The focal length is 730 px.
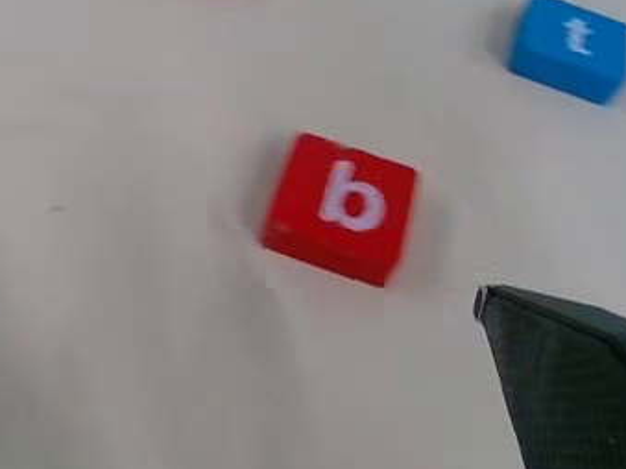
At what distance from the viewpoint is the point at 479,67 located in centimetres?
22.4

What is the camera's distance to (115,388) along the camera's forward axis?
0.141 m

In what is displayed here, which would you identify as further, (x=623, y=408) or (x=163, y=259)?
(x=163, y=259)

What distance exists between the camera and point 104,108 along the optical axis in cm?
18.3

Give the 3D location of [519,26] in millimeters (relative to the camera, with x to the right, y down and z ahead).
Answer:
(60, -62, 230)

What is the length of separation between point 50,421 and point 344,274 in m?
0.073

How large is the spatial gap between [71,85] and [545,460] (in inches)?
5.79

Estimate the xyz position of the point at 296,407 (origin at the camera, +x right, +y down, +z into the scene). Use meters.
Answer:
(-0.004, 0.035, 0.147)

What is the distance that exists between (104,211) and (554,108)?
0.132 m

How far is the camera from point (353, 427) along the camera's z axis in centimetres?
14.7

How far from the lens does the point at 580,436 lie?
3.28 inches

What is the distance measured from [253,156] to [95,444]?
83 mm

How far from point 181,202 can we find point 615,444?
4.57 inches

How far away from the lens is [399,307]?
6.62 inches

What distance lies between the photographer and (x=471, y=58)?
226mm

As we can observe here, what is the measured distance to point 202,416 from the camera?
0.142 meters

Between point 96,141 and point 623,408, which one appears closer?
point 623,408

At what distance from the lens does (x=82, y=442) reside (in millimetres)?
132

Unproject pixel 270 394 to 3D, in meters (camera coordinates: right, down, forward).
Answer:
(-0.009, 0.032, 0.148)

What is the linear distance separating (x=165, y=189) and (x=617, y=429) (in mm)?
120
